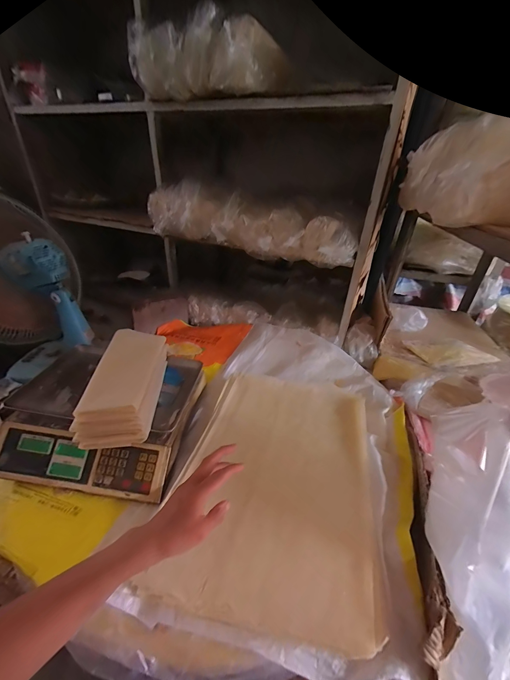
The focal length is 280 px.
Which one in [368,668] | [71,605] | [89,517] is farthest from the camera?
[89,517]

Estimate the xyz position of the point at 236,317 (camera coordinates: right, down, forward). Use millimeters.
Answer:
(-74, -85, 1109)

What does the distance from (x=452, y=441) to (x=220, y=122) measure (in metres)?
1.291

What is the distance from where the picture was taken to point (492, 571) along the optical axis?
12.88 inches

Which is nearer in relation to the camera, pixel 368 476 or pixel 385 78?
pixel 368 476

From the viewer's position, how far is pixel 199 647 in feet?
1.158

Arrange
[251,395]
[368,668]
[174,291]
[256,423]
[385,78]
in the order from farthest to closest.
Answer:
[174,291] → [385,78] → [251,395] → [256,423] → [368,668]

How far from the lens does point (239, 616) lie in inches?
13.72

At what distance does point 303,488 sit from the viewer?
0.495 meters

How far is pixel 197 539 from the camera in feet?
1.049

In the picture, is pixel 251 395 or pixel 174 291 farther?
pixel 174 291

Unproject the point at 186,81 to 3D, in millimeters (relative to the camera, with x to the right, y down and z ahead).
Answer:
(-186, -706, 788)

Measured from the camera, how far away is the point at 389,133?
673 millimetres

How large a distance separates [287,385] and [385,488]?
1.075 feet

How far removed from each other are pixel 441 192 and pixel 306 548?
0.571 meters

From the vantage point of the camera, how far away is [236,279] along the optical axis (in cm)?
146.4

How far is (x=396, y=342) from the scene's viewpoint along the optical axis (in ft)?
2.951

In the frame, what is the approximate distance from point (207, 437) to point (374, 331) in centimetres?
66.2

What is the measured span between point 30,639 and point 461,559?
484mm

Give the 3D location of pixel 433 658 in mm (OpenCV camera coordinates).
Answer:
(208, 372, 304)

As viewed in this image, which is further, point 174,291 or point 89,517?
point 174,291

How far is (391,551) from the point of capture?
0.410 m

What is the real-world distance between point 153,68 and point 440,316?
1.082m
